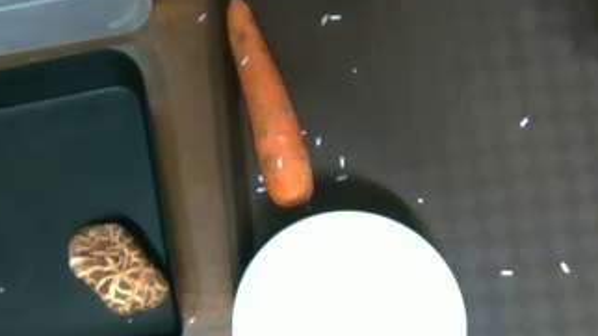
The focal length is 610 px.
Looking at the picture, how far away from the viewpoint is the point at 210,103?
38.1 centimetres

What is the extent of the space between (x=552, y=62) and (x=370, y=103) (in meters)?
0.112

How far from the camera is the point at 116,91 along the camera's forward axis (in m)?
0.377

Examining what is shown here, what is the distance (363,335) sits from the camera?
1.134ft

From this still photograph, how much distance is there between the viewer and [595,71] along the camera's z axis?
0.396 metres

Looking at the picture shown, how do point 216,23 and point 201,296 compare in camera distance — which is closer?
point 201,296

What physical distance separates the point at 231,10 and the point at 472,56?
0.150 meters

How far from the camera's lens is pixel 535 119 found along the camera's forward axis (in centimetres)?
38.8

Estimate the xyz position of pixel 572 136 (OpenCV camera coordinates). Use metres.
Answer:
(0.160, -0.017, 0.387)

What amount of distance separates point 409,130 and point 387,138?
0.014 metres

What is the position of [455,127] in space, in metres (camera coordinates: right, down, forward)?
(0.092, -0.023, 0.384)

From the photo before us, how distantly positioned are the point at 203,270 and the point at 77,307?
81 millimetres

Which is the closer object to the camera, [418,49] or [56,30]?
[56,30]

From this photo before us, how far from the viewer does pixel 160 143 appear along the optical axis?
1.230 ft

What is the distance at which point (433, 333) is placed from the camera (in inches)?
13.17

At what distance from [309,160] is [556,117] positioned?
152 millimetres

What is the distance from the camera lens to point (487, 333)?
361 mm

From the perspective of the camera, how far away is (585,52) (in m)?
0.398

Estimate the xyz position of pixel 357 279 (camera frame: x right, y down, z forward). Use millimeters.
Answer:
(32, 63, 345)

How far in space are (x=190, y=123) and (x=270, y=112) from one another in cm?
5.6

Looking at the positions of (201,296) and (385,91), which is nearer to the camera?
(201,296)
